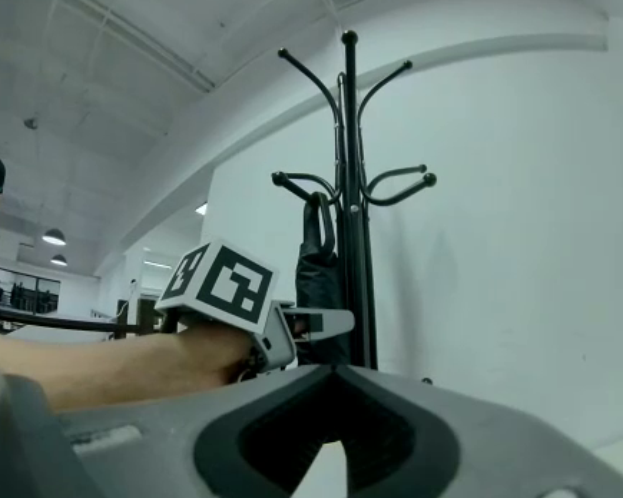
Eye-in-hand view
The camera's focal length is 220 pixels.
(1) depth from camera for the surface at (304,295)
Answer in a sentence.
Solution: Its depth is about 0.277 metres.
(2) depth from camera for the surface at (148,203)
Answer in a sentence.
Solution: Its depth is about 2.223 metres.
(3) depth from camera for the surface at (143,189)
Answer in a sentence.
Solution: Its depth is about 2.580 metres.
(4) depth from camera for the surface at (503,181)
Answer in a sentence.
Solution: Its depth is about 0.465 metres.
